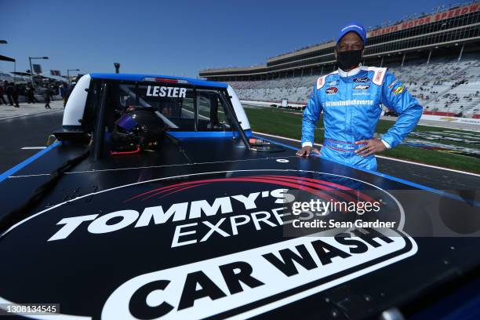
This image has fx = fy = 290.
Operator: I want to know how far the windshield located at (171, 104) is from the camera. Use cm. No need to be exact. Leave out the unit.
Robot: 257
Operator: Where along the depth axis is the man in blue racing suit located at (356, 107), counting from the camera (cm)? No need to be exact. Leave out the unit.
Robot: 204
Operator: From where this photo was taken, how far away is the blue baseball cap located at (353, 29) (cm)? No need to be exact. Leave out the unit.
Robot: 202
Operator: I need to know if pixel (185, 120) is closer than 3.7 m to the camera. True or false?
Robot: true
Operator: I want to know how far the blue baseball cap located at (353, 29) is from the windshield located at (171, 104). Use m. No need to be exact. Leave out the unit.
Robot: 1.55
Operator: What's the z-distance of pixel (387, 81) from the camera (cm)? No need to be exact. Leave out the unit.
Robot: 197
